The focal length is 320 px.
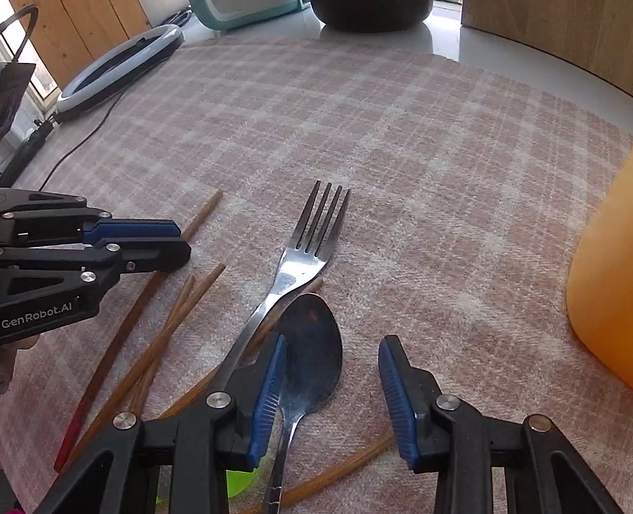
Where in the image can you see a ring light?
(118,69)

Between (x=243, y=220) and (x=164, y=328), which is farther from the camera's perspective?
(x=243, y=220)

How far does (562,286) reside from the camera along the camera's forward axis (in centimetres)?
12.8

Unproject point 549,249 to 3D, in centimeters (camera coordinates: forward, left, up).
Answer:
(13.9, -12.6, 0.4)

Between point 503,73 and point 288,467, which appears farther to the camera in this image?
point 503,73

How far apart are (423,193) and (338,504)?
163 millimetres

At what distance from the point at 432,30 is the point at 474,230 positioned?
29.3 centimetres

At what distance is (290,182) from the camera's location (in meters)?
0.191

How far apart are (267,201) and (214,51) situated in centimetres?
30.4

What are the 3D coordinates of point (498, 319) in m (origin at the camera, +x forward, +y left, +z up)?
(0.128, -0.084, -0.029)

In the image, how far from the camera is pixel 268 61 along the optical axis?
28.6 centimetres

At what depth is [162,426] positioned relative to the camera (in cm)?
7.0

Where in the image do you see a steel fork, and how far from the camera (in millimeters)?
(310,239), 166 millimeters

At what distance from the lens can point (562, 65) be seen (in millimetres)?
234

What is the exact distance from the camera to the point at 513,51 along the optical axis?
0.825ft

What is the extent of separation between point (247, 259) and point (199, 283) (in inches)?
1.20

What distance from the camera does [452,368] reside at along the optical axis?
123 mm

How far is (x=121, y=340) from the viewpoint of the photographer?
0.520 feet

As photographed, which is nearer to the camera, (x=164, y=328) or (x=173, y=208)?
(x=164, y=328)

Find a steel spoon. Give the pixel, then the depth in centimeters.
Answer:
[312, 353], 12.9 centimeters
